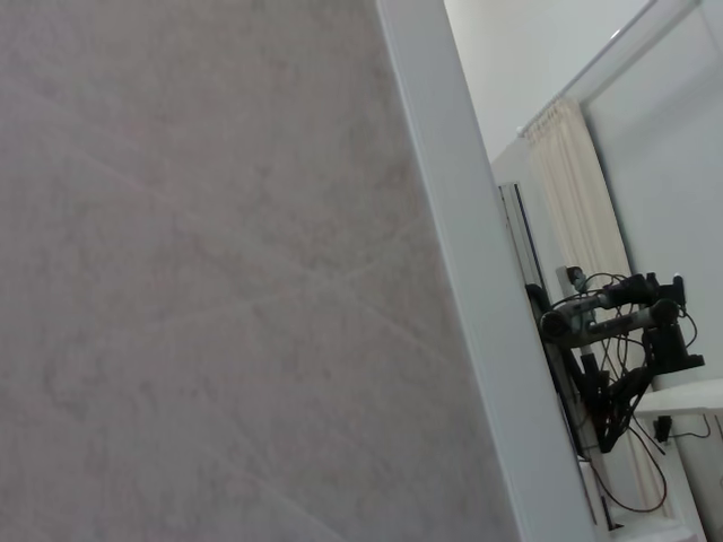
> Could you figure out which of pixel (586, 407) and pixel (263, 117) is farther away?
Pixel (586, 407).
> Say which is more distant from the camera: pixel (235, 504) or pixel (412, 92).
Pixel (412, 92).
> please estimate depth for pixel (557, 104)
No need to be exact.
2.69 meters.
